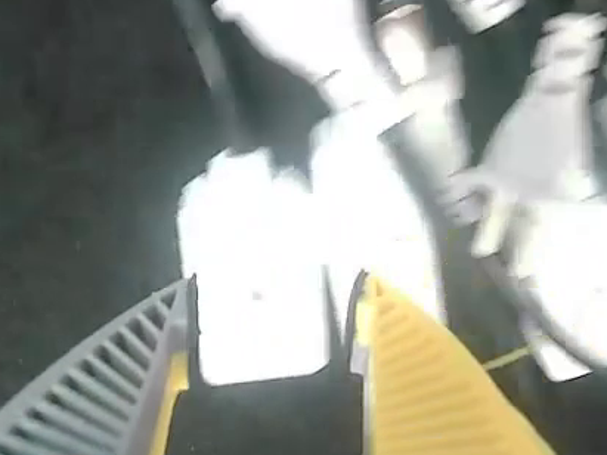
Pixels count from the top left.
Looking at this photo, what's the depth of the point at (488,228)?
roughly 0.156 meters
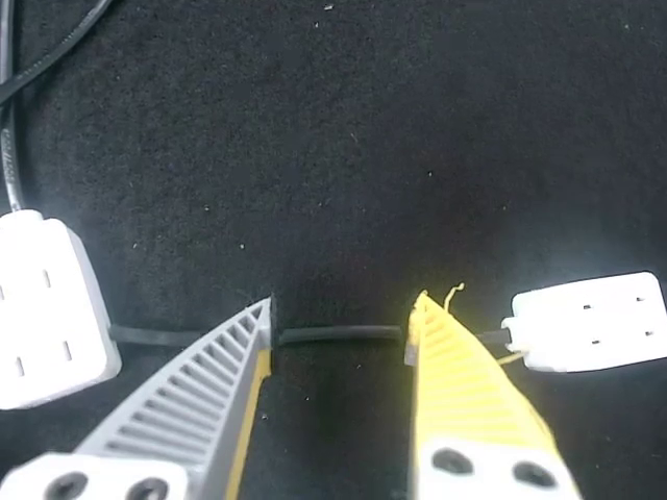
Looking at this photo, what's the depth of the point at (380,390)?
roughly 0.166 meters
